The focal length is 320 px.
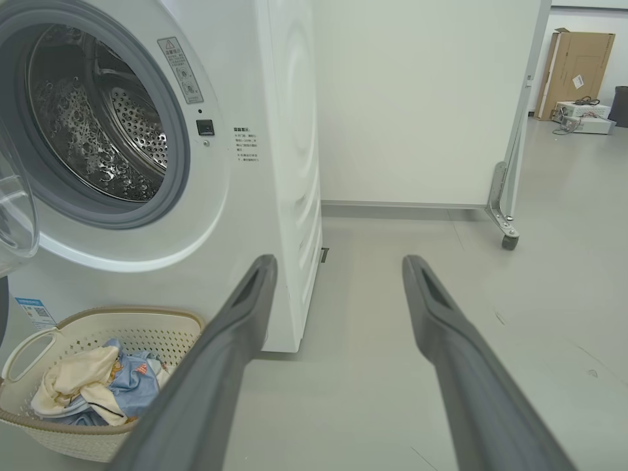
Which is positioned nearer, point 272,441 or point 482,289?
point 272,441

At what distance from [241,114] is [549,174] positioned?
1.656 metres

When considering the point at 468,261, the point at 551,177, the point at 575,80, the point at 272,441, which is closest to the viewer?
the point at 272,441

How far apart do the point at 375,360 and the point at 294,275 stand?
0.249m

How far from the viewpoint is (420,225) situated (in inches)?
44.25

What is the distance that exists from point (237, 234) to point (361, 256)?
54.3cm

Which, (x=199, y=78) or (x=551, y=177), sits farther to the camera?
(x=551, y=177)

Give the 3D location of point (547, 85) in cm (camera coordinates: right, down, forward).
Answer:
(182.3, -117.9, 247.2)

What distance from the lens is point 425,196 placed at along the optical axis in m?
1.081

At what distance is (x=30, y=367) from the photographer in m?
0.499

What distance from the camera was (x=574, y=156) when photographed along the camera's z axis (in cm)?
175.4

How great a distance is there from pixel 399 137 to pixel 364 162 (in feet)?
0.423

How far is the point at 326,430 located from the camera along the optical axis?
1.672 ft

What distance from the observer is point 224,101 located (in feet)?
1.352

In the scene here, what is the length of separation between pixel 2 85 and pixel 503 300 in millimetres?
1038

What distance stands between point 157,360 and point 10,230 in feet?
1.095

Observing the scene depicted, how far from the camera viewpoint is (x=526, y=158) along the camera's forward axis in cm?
175.5

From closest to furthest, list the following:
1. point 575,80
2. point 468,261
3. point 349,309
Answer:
point 349,309
point 468,261
point 575,80

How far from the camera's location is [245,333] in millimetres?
84

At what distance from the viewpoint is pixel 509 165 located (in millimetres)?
1004

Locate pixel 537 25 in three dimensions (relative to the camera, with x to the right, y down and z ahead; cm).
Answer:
(57.5, -54.2, 81.8)

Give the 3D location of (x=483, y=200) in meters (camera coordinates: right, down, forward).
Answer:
(0.569, -0.119, 1.062)

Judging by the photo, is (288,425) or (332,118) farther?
(332,118)
